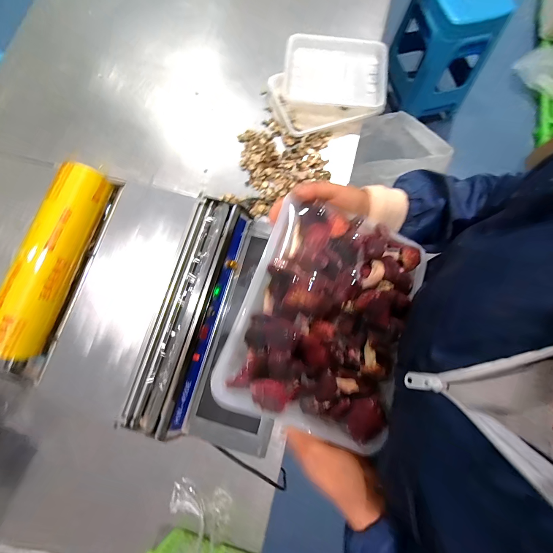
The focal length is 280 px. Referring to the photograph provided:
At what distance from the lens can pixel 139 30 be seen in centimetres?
85.2

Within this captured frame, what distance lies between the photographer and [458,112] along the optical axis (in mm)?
1420

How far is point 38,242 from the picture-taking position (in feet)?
1.835

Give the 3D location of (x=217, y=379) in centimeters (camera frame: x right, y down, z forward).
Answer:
(-6.1, 10.7, 29.5)

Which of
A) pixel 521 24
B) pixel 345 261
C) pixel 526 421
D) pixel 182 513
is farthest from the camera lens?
pixel 521 24

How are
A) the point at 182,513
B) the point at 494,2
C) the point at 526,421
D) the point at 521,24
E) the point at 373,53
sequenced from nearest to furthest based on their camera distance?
the point at 526,421
the point at 182,513
the point at 373,53
the point at 494,2
the point at 521,24

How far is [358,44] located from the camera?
2.422ft

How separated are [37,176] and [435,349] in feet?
3.207

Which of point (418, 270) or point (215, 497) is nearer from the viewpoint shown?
point (418, 270)

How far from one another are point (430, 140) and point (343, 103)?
39.9 centimetres

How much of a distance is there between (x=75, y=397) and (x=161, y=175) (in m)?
0.539

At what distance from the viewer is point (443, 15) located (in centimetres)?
109.3

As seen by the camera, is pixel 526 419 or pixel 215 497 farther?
pixel 215 497

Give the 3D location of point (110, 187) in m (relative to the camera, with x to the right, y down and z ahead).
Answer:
(-0.368, -0.198, 0.630)

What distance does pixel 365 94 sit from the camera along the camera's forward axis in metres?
0.733

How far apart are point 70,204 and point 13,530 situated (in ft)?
2.116

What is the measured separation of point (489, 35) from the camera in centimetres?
112.2

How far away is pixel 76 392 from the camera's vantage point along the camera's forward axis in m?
0.516

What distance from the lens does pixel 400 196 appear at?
1.227 ft

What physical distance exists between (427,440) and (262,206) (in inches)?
22.84

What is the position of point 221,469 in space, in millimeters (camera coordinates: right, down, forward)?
(-117, 411, 605)

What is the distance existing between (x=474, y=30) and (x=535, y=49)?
2.148 feet

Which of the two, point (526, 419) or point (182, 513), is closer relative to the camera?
point (526, 419)
